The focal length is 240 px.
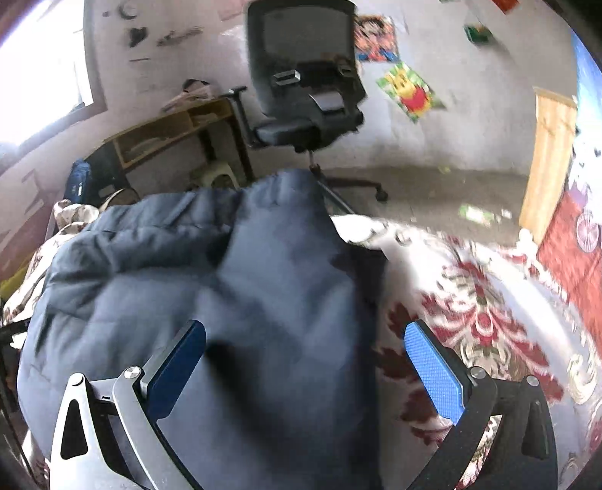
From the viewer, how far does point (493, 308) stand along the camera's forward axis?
0.132 meters

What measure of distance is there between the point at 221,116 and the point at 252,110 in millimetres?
272

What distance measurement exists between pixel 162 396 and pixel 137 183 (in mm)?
1478

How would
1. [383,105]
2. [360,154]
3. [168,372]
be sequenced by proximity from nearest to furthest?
1. [168,372]
2. [383,105]
3. [360,154]

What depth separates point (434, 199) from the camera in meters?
1.160

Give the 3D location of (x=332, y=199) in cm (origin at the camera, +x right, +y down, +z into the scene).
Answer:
(14.1, -20.5, 104.7)

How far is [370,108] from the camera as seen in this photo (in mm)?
1367

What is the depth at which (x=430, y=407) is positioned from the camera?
0.097m

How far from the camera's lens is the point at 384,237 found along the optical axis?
25.0 cm

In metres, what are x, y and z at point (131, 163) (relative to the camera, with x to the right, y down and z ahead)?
(-0.696, -0.343, 0.733)

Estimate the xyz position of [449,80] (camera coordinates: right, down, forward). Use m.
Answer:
(0.998, -1.135, 1.047)

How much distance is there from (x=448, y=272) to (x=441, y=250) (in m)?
0.038

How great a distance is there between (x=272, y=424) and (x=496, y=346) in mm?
148

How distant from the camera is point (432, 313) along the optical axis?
0.150 metres

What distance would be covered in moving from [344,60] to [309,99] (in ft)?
0.845

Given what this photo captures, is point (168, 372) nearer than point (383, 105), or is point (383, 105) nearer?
point (168, 372)

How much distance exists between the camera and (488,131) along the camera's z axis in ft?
3.803

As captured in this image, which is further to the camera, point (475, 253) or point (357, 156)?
point (357, 156)

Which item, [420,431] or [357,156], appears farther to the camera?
[357,156]

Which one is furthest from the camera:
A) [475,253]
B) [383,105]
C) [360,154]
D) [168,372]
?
[360,154]

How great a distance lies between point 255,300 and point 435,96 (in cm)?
175.2

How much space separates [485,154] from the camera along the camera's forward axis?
1272 mm

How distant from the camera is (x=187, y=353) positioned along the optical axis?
8.6 centimetres
